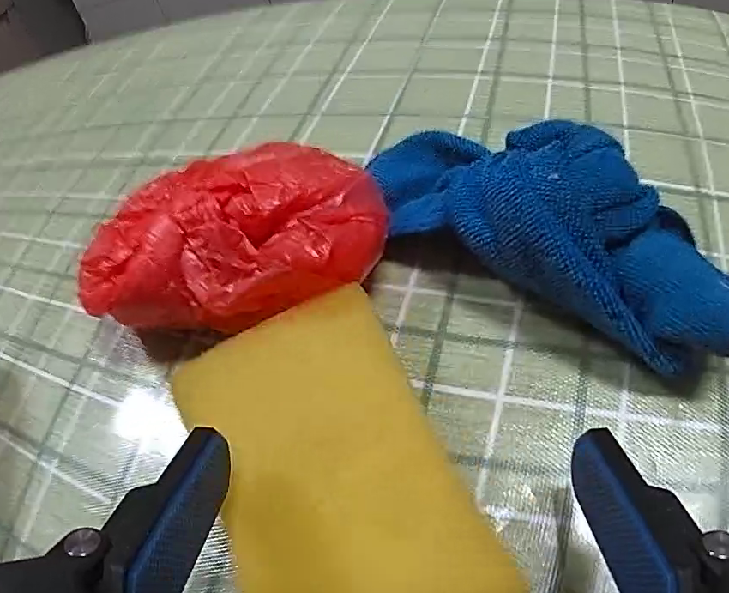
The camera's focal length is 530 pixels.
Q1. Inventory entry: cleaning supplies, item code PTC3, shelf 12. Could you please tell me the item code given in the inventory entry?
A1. PTC3

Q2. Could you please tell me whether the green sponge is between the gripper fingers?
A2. The sponge is yellow, not green.

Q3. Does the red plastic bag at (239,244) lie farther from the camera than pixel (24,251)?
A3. Nope.

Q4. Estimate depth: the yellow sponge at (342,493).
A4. 118 millimeters.

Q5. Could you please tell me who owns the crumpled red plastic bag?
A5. I can't tell from the photo who owns it.

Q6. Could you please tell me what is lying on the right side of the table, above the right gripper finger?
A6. A crumpled blue cloth

